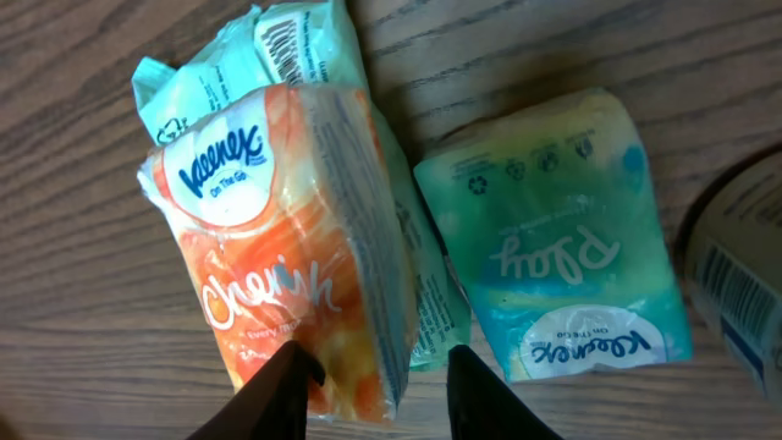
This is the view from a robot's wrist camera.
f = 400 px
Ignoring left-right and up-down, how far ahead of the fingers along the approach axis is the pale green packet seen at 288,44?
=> 4.3 cm.
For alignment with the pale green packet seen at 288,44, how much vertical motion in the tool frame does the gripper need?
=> 7.0 cm up.
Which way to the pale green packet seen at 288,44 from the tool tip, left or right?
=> Left.
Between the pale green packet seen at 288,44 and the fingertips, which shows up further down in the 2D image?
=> The fingertips.
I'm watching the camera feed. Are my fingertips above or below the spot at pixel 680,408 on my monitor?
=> Above.
